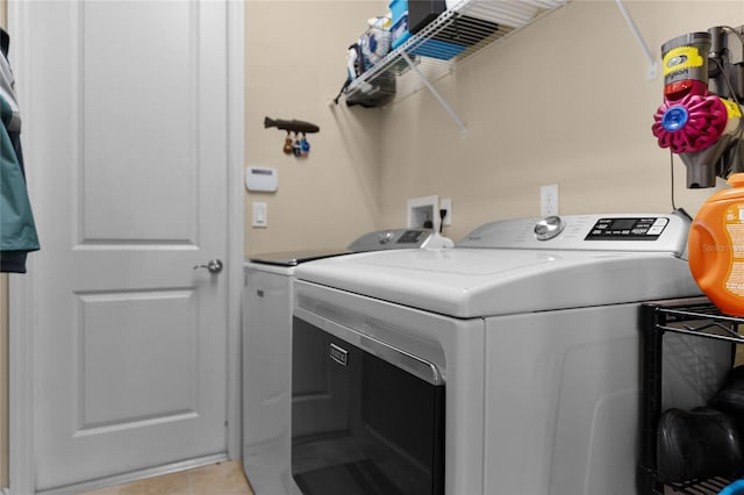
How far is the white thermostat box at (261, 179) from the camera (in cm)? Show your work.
Endpoints: (245, 179), (278, 179)
Real size ≈ 16.2 cm
Apparent size = 278 - 245 = 33 px
Focal length ≈ 450 px
Depth = focal length × real size / apparent size = 450 × 16.2 / 33 = 220.9 cm
